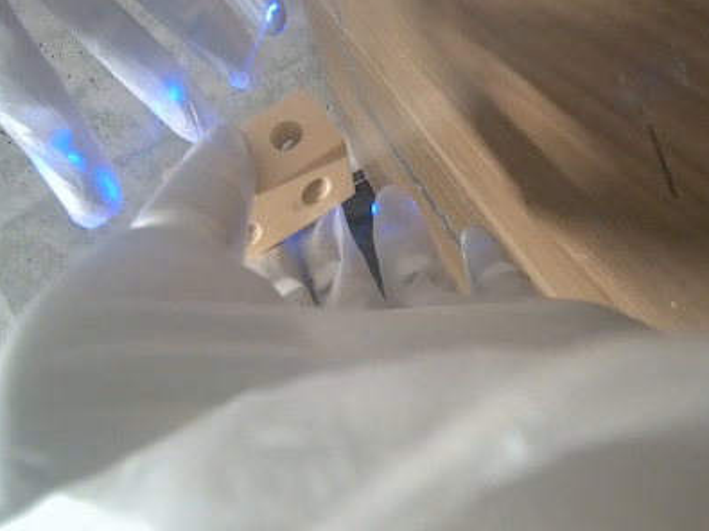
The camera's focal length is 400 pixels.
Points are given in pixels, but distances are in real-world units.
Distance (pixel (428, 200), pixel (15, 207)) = 69.3 cm
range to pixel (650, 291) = 15.0 cm
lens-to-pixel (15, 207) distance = 66.3 cm
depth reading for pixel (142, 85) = 16.4 cm
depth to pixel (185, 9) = 15.5 cm
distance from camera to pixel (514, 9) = 15.6 cm
